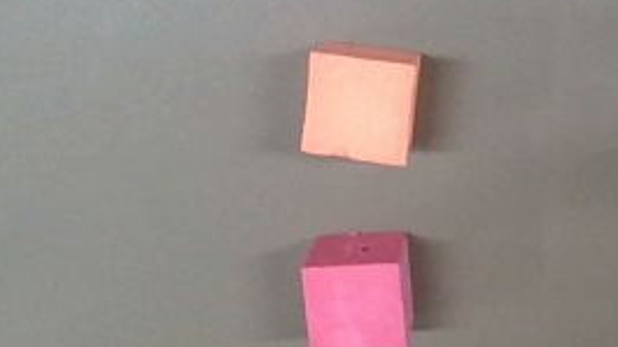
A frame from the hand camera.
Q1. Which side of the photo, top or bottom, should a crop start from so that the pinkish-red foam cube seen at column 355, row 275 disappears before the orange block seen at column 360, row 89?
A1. Bottom.

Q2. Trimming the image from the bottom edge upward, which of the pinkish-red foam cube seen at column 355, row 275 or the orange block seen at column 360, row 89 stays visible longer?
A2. The orange block.

